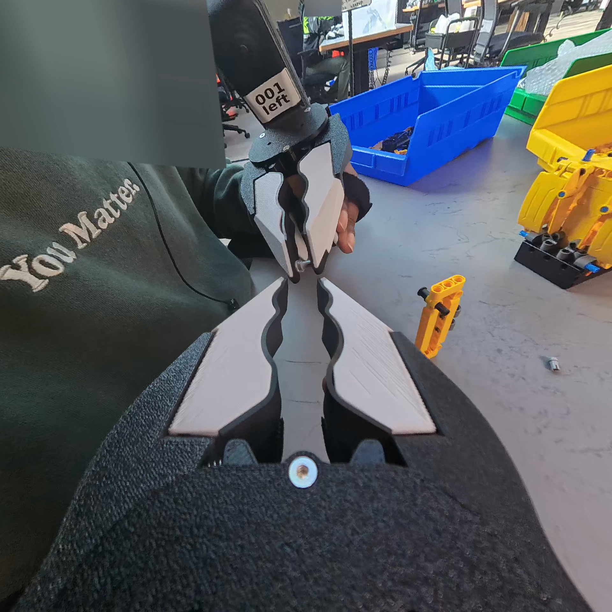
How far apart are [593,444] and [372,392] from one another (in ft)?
0.658

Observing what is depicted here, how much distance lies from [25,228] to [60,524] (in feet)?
0.508

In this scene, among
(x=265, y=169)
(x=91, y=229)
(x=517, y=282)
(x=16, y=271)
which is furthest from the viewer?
(x=517, y=282)

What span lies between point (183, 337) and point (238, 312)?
120 mm

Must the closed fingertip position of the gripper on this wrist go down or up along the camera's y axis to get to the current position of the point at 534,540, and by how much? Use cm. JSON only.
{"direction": "down", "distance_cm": 5.6}

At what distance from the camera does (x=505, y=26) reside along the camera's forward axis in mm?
2925

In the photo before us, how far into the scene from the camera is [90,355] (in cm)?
14.8

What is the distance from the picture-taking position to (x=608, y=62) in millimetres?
412

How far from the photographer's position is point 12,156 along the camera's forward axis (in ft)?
0.473

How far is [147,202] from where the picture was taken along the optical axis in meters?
0.226

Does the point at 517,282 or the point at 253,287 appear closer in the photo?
the point at 517,282

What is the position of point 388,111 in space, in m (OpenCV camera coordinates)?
(0.179, -0.424, 0.561)

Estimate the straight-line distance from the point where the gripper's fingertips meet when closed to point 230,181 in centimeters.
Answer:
26.6

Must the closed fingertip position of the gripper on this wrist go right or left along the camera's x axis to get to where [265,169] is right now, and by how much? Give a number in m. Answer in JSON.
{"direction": "left", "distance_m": 0.034}

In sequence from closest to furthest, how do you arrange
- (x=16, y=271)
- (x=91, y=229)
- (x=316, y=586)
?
(x=316, y=586) < (x=16, y=271) < (x=91, y=229)

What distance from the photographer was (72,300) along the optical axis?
0.148 metres

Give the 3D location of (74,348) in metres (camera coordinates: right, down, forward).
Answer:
(-0.129, 0.024, 0.143)

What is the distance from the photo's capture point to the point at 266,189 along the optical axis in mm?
199

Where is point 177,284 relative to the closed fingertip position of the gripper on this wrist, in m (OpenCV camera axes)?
(-0.114, -0.005, 0.074)

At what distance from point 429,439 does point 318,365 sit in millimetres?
179

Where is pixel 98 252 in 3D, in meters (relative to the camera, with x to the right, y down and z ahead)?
(-0.141, -0.036, 0.174)

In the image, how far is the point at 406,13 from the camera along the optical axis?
420.2 cm

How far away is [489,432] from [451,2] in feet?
16.548

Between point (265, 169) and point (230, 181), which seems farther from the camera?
point (230, 181)

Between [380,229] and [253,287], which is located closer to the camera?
[253,287]

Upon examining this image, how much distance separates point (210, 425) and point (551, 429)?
226 millimetres

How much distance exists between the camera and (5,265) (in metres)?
0.127
